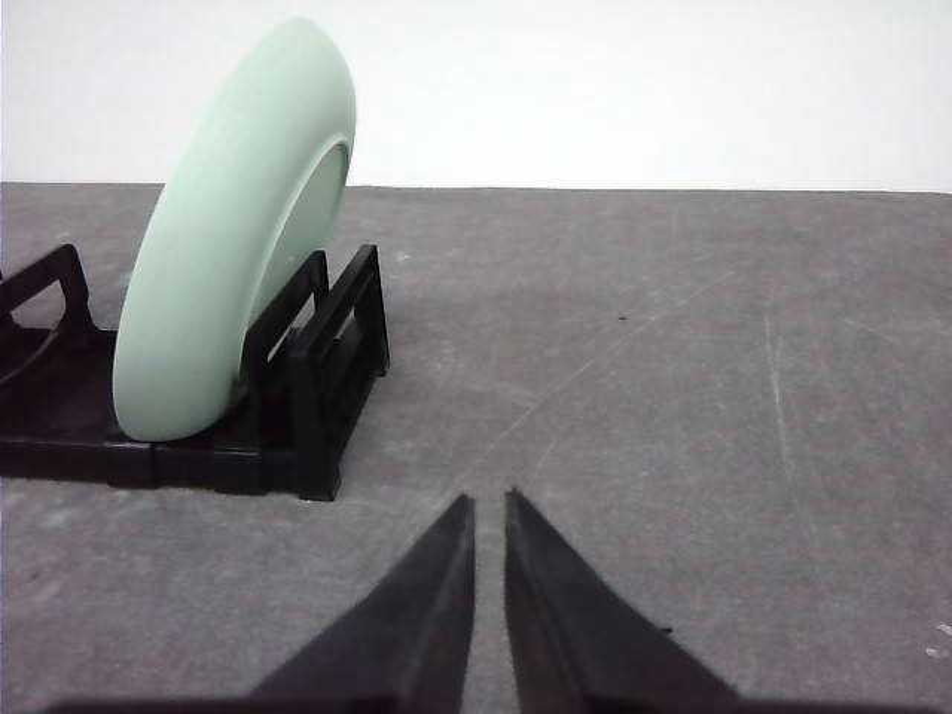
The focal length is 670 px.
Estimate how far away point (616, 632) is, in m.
0.078
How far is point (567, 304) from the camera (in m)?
0.473
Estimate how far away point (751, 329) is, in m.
0.438
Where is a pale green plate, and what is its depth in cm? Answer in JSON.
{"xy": [249, 201], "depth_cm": 23.1}
